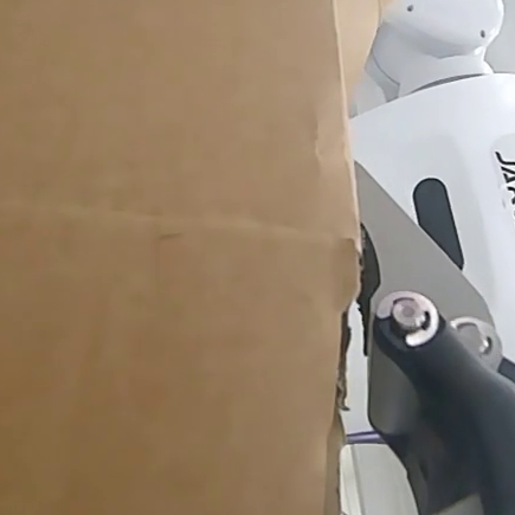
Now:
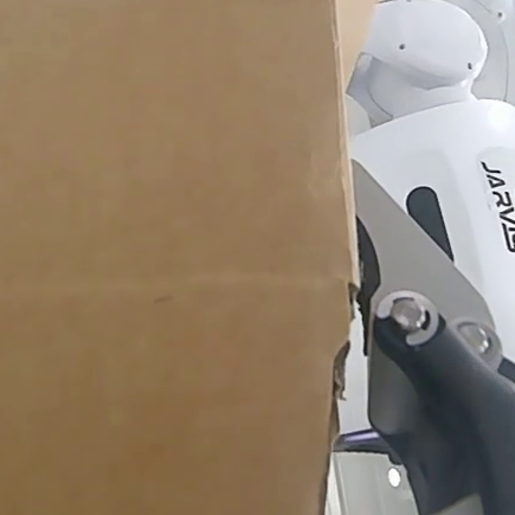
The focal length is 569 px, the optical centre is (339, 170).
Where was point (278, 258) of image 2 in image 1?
moved
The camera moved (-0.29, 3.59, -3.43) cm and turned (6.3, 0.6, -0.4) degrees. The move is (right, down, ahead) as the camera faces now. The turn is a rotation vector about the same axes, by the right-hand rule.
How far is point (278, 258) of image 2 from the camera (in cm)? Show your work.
In image 1: it moved, so can't triangulate
Depth by eye ≈ 6.6 cm
